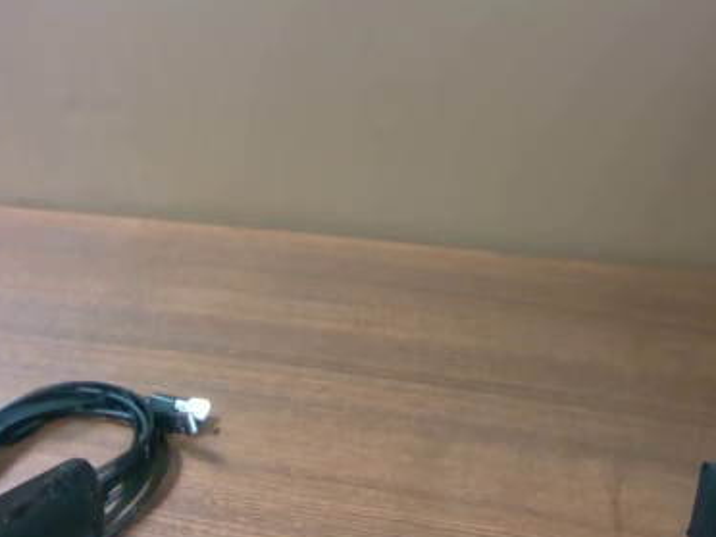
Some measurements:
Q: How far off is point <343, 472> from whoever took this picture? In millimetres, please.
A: 353
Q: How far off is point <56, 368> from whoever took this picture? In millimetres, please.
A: 445
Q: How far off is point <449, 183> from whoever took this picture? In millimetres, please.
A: 617
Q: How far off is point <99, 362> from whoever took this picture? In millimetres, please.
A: 451
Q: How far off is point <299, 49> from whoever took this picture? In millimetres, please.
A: 592
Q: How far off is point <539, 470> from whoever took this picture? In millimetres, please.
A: 352
